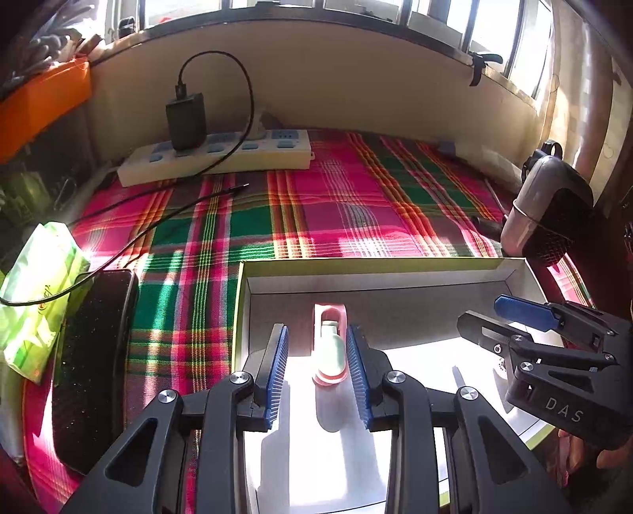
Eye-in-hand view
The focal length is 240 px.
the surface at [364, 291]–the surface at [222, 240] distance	12.0 centimeters
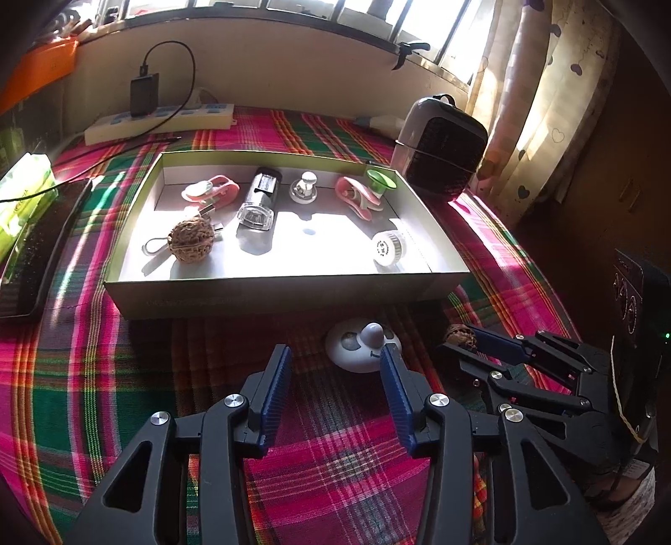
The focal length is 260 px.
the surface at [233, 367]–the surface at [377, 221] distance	18.7 centimeters
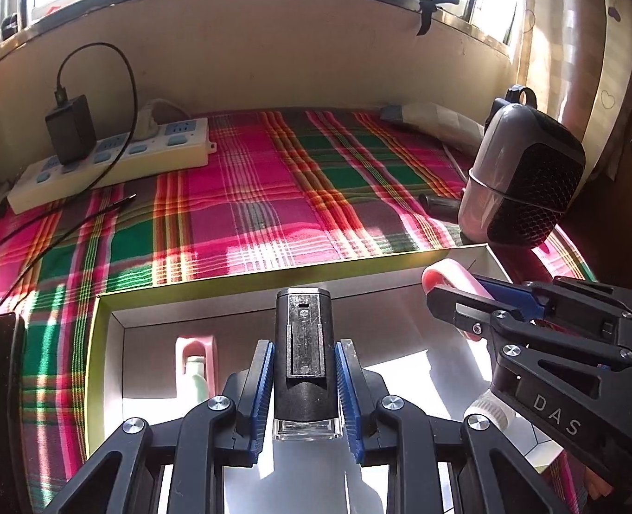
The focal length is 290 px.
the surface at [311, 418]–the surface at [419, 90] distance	50.9 centimeters
